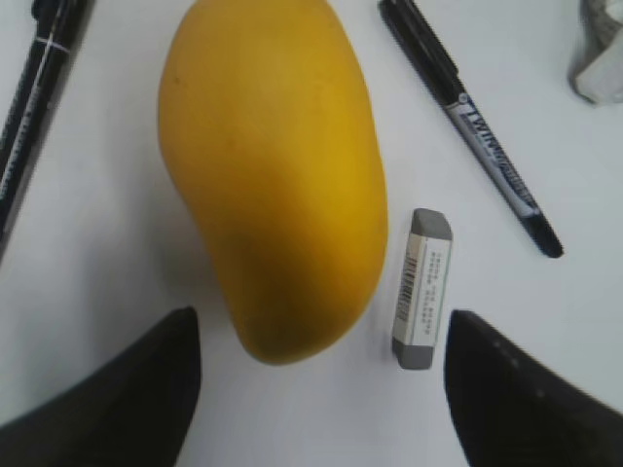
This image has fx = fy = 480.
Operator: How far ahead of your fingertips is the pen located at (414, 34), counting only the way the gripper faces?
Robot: 9.0 cm
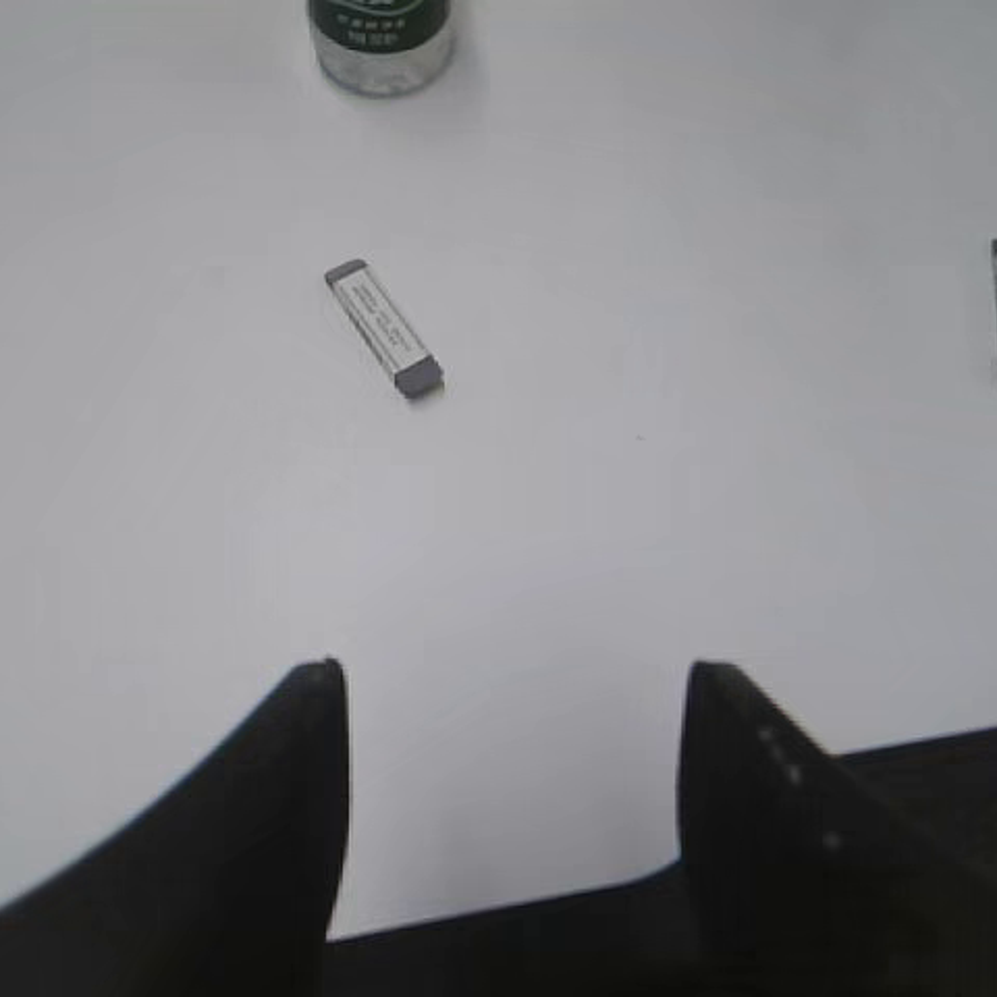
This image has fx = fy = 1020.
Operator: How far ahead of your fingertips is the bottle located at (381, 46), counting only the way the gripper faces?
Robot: 33.2 cm
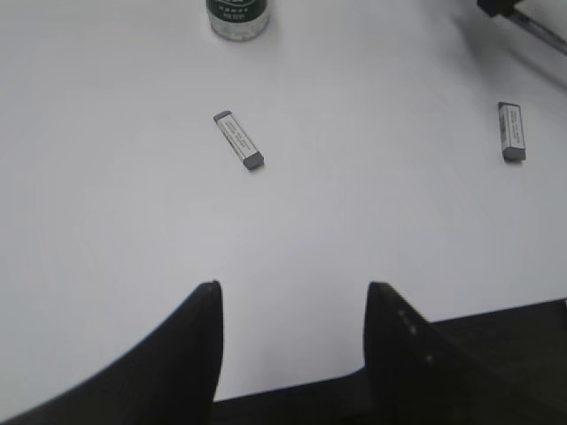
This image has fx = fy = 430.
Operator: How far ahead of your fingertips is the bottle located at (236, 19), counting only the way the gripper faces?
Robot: 33.2 cm
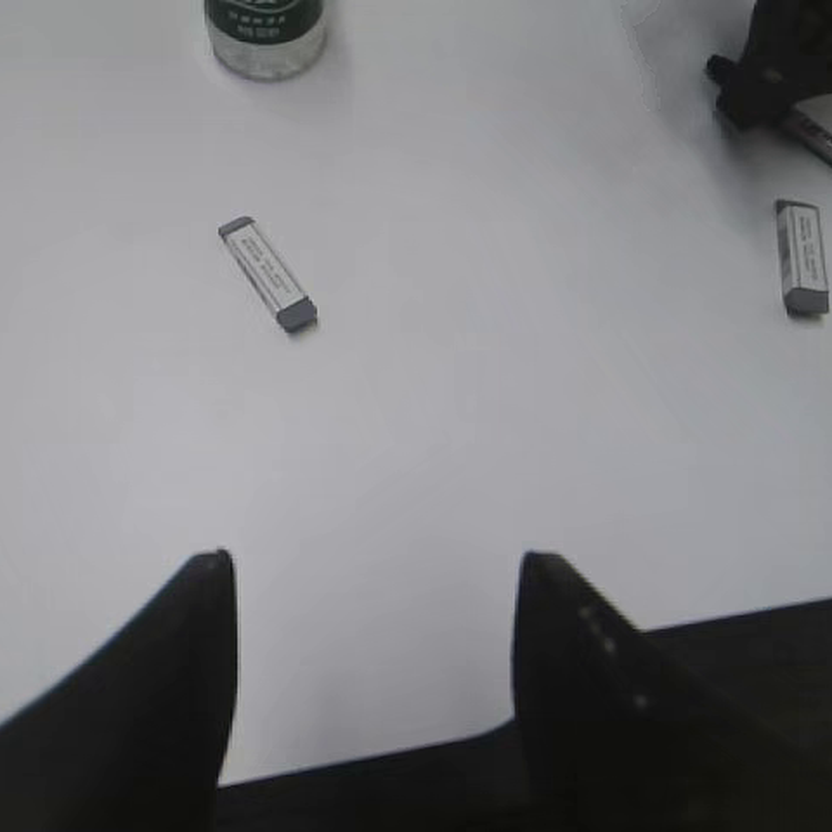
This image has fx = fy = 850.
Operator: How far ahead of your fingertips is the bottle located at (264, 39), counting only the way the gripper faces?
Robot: 33.2 cm
